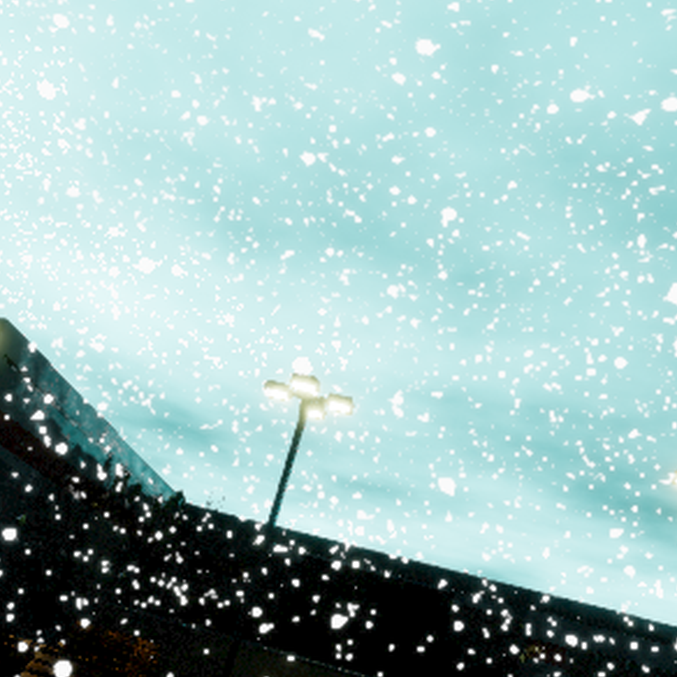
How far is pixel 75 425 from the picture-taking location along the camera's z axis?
30040mm

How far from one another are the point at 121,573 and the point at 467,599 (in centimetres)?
1841

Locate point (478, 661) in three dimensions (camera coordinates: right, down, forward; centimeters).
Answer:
(583, 1379, 3066)

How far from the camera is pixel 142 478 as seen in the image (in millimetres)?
36850

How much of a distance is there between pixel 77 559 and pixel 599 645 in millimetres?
26626

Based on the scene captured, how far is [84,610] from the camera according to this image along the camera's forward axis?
1323 inches

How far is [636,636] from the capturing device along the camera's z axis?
38.2 metres

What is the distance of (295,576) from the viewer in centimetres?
3291

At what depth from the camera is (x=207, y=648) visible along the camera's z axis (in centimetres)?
2516

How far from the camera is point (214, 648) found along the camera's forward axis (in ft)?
82.5

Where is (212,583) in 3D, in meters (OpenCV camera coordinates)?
(-7.28, 14.20, 41.25)

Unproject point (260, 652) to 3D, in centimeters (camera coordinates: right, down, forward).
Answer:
(-274, 1102, 2497)

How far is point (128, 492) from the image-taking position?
119 feet

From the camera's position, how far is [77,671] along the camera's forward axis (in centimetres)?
1823
